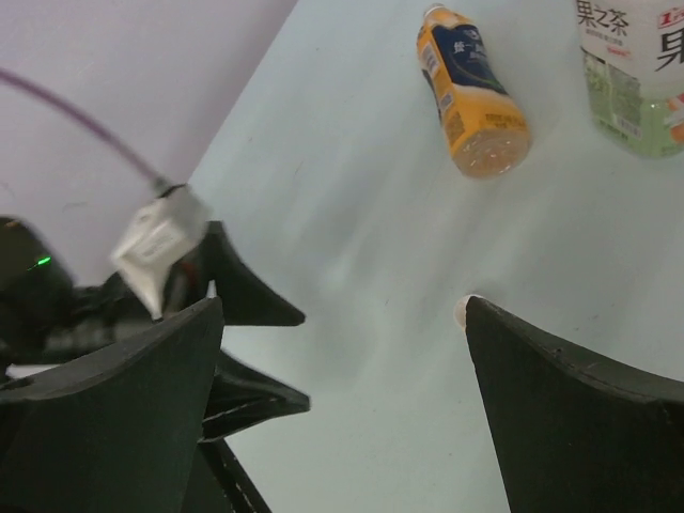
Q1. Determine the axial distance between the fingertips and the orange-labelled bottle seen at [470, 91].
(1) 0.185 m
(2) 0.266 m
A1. (2)

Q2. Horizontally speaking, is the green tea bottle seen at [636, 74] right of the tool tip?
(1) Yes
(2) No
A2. (1)

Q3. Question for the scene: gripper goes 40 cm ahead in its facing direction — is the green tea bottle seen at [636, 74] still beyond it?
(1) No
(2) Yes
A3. (1)

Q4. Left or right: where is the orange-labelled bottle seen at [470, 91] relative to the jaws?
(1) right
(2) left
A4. (1)

